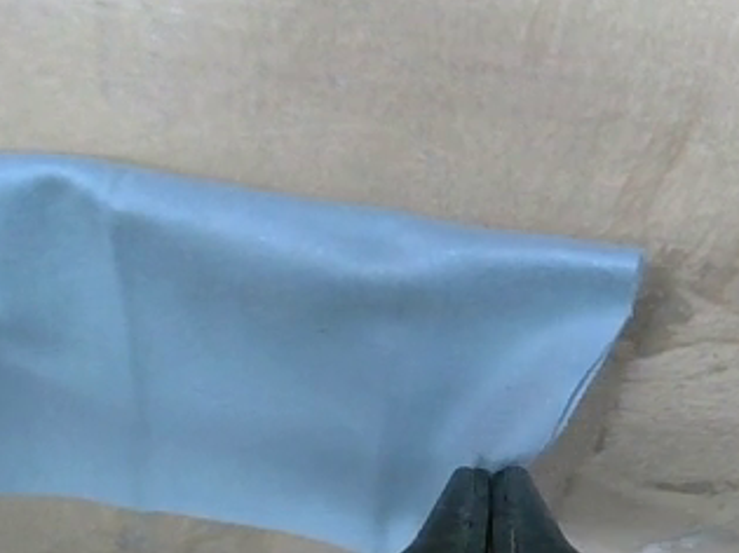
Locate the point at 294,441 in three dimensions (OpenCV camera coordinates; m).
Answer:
(-0.013, 0.030, 0.169)

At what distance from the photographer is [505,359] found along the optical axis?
0.150 meters

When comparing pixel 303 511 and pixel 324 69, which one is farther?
pixel 303 511

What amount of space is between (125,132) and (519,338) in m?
0.075

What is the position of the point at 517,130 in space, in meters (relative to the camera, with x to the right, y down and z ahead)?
(0.024, -0.023, 0.148)

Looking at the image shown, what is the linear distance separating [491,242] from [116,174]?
65 millimetres

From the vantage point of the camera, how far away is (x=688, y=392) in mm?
150

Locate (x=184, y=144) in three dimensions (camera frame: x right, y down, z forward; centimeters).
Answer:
(-3.0, -2.2, 16.4)

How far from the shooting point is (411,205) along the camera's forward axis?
156 millimetres

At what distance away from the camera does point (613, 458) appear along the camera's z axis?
0.514 ft

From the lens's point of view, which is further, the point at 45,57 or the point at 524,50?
the point at 45,57

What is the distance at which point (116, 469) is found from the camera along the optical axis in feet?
0.595

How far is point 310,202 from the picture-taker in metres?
0.160

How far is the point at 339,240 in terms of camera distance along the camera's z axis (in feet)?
0.506

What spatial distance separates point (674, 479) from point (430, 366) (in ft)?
0.156

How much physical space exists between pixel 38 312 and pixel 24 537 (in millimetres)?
56

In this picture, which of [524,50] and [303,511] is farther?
[303,511]

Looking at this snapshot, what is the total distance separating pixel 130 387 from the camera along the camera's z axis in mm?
174

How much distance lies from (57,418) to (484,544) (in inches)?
3.99

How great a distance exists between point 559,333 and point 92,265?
0.266 feet

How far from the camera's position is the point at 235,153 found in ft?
0.532
